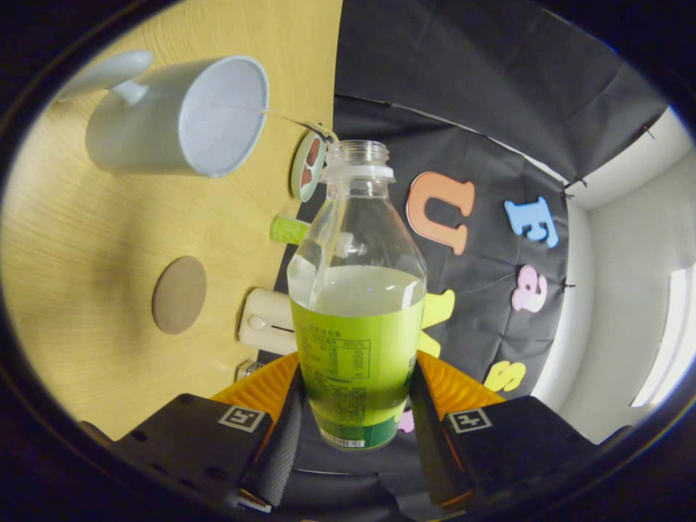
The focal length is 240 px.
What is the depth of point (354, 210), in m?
0.098
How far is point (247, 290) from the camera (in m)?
0.540
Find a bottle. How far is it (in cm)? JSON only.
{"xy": [356, 285], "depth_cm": 8.8}
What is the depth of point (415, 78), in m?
0.677
